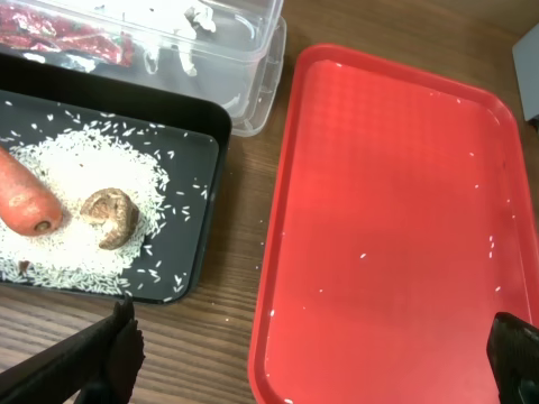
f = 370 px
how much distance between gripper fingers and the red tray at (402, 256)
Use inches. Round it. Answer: around 11 in
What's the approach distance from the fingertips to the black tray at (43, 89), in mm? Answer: around 264 mm
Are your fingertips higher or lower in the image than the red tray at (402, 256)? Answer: lower
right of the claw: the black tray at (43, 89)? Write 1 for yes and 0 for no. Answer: 0
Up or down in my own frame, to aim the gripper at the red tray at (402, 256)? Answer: down
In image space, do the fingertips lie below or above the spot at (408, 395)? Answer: above
